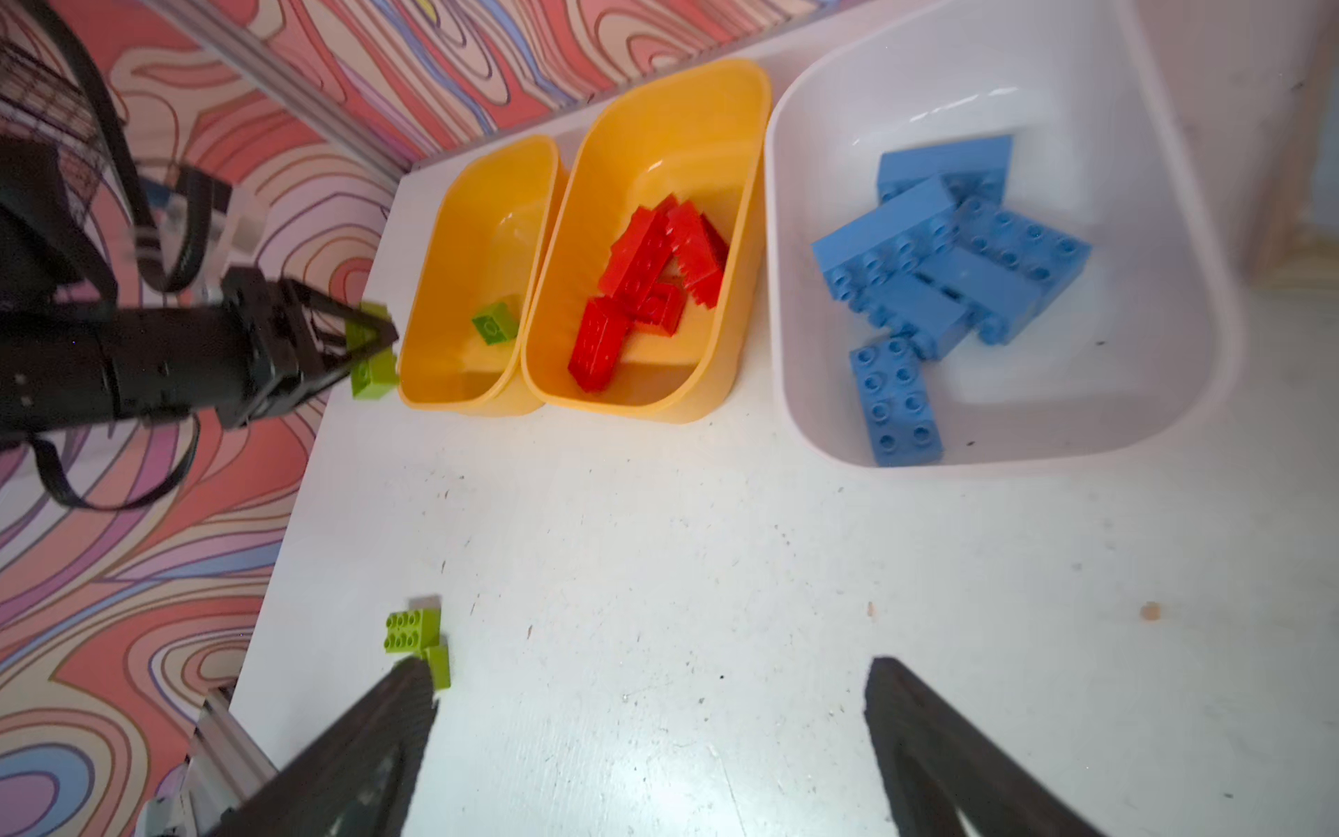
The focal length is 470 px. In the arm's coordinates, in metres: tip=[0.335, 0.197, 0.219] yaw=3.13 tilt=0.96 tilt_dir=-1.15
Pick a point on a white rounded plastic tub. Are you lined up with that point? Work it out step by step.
White rounded plastic tub: pixel (1123, 364)
Spot straight below the gripper: (830, 637)
Gap right in the picture: about 0.151 m
Gap up in the picture: about 0.115 m
Picture right, in the arm's axes = (cos(yaw), sin(yaw)) = (cos(3.13), sin(3.13)) = (-1.000, 0.012)
Picture up, in the arm's axes = (-sin(yaw), cos(yaw)) = (-0.012, -1.000)
Move = gap right * picture right + gap up * picture up = 0.151 * (-1.000, 0.012) + 0.115 * (-0.012, -1.000) = (-0.152, -0.113) m
New position = tip + move = (0.335, 0.197) + (-0.152, -0.113) = (0.183, 0.084) m
Length of the move = sqrt((-0.152)^2 + (-0.113)^2) = 0.189 m
Lined up (within 0.02 m)? 0.189 >= 0.02, so no
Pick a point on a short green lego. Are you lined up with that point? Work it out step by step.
Short green lego: pixel (411, 626)
Spot straight below the gripper: (830, 637)
Gap right in the picture: about -0.344 m
Gap up in the picture: about 0.003 m
Picture right, in the arm's axes = (cos(yaw), sin(yaw)) = (cos(3.13), sin(3.13)) = (-1.000, 0.012)
Picture up, in the arm's axes = (-sin(yaw), cos(yaw)) = (-0.012, -1.000)
Move = gap right * picture right + gap up * picture up = -0.344 * (-1.000, 0.012) + 0.003 * (-0.012, -1.000) = (0.344, -0.007) m
New position = tip + move = (0.335, 0.197) + (0.344, -0.007) = (0.679, 0.190) m
Length of the move = sqrt(0.344^2 + (-0.007)^2) = 0.344 m
Lined up (within 0.02 m)? 0.344 >= 0.02, so no
